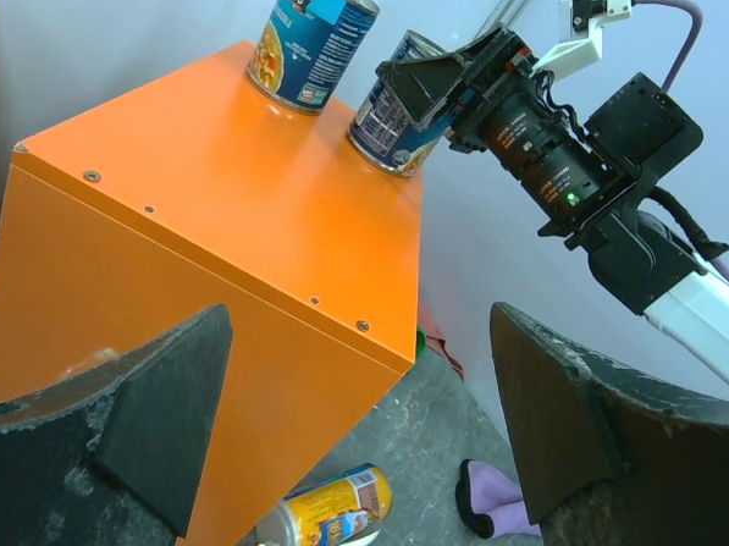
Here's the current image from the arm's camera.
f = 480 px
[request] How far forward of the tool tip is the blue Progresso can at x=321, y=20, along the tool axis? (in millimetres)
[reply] Approx. 327 mm.
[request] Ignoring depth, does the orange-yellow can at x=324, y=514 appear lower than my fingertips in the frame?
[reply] Yes.
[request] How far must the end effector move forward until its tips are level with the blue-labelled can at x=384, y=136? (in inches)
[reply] Approx. 11.3 in.
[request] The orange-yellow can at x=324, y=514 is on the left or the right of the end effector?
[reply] Left.
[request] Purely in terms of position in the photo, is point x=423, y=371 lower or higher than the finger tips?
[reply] Lower.
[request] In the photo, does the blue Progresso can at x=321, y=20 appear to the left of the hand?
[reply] Yes.
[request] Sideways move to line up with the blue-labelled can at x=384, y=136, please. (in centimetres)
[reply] Right 2.2 cm.
